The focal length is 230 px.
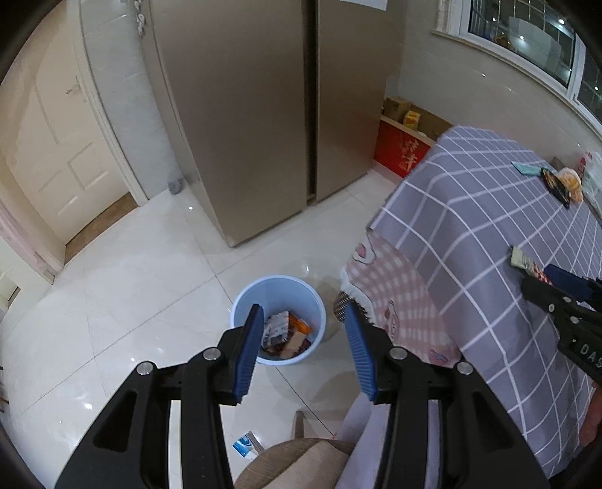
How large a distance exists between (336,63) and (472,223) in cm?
77.5

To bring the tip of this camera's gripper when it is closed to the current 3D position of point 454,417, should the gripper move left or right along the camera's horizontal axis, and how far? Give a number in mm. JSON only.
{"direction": "right", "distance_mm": 48}

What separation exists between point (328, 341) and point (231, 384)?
2.495ft

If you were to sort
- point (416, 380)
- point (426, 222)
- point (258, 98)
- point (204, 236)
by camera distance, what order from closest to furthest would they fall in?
point (416, 380) → point (426, 222) → point (258, 98) → point (204, 236)

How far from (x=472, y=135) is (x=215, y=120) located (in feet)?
2.002

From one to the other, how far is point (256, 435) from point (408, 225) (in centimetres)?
77.2

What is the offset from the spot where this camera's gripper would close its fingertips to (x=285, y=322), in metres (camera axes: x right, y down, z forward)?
(-0.055, 0.190, 0.582)

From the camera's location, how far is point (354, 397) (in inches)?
25.58

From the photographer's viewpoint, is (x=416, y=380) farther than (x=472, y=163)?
No

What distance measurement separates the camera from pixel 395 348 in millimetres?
79

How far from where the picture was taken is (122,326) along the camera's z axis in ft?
2.536

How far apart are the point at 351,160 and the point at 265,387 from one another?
1060 millimetres

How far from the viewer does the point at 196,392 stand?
0.057m

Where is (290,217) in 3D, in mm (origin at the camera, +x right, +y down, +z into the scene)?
(-60, -161, 1093)

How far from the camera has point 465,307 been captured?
0.123 m

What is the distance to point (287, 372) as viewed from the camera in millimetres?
708

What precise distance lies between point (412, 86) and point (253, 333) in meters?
1.533

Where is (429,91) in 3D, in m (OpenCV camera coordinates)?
(0.729, -0.925, 0.943)

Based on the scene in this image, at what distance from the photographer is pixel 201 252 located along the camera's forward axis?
0.990 m

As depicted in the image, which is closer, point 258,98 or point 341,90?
point 258,98

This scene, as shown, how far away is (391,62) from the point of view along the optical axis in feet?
3.221

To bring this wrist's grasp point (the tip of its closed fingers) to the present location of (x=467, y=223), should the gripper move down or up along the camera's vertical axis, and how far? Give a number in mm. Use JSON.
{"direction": "up", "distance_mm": 57}

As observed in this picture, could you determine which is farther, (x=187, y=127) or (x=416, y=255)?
(x=187, y=127)

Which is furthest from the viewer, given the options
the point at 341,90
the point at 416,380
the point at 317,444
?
the point at 341,90

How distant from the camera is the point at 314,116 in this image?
0.764 meters

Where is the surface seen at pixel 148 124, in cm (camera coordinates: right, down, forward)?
(-84.7, -69.9, 91.4)

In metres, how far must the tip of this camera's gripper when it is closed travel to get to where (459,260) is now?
0.119
